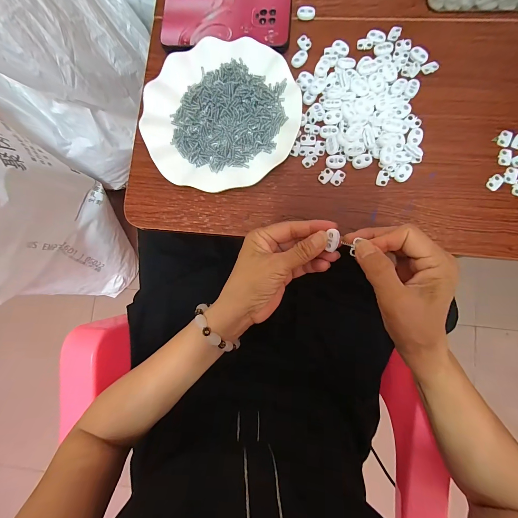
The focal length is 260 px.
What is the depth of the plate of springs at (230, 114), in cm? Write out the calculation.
Opposite edges: (141, 116), (301, 116)
Physical size ~ 19.5 cm
Size in the image = 301 - 141 = 160 px
Distance = focal length * physical size / size in the image = 260 * 19.5 / 160 = 31.7 cm
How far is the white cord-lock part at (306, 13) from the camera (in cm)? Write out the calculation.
Opposite edges: (296, 13), (315, 13)
Physical size ~ 2.4 cm
Size in the image = 315 - 296 = 19 px
Distance = focal length * physical size / size in the image = 260 * 2.4 / 19 = 32.8 cm
